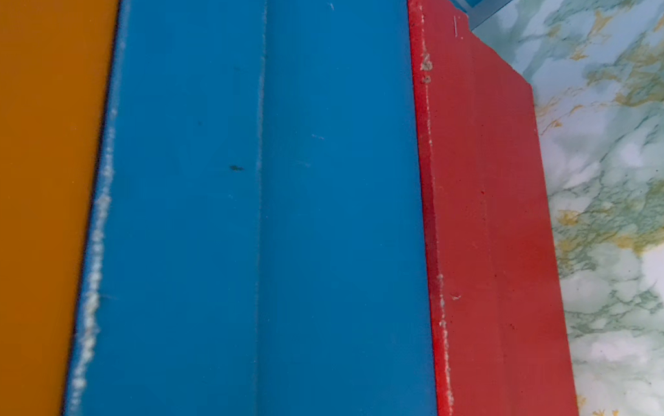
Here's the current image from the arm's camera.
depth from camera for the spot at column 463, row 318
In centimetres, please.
16.9 cm.
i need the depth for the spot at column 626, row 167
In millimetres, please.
That's 225 mm.
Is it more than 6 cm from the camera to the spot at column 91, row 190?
yes
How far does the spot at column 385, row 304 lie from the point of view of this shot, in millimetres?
Around 155 mm.
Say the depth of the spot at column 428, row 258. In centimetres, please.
That's 17.4 cm.
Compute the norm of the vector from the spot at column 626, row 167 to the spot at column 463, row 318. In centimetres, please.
Somewhere around 13.9 cm.
